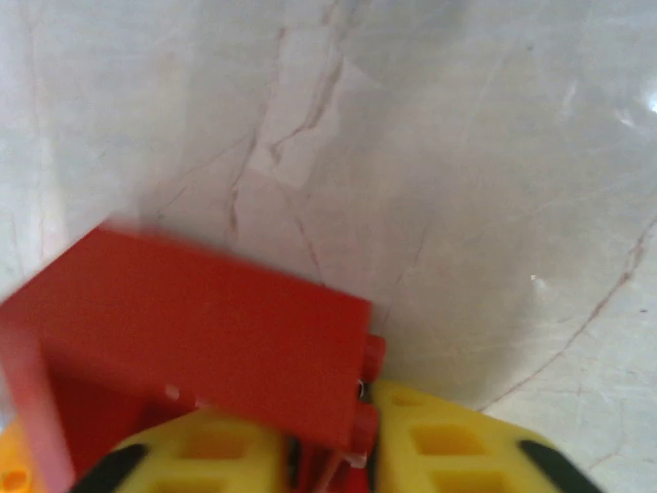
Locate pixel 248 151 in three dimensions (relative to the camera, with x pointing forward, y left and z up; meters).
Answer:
(0.072, 0.013, 0.017)

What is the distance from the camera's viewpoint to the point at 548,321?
2.86 inches

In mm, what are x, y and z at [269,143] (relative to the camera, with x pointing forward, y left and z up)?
(70, 9, 18)

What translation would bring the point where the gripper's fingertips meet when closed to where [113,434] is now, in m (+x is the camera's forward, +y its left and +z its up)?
(0.003, 0.052, -0.010)

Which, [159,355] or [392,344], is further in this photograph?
[392,344]

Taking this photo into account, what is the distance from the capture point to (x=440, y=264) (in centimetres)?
7.3

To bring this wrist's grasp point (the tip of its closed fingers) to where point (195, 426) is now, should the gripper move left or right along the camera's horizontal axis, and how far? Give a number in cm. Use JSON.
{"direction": "left", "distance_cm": 2.3}

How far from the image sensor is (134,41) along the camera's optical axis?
67 millimetres

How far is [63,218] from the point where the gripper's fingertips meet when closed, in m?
0.076

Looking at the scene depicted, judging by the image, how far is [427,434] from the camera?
6.9 centimetres

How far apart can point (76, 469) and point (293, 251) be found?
0.067 m

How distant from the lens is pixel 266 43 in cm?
6.1

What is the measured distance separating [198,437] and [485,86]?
0.070 metres

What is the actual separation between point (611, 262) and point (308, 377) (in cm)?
5.2

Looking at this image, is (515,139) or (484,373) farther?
(484,373)

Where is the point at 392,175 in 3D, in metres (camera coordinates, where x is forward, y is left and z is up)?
(0.066, -0.011, 0.012)

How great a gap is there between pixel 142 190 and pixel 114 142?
11 millimetres

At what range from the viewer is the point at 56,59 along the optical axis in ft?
0.239

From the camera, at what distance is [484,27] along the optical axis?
0.171ft

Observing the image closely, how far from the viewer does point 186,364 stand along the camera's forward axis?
0.063 meters

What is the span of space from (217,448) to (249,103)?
5.7 cm

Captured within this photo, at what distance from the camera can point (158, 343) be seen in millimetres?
65

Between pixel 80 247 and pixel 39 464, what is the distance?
49 millimetres
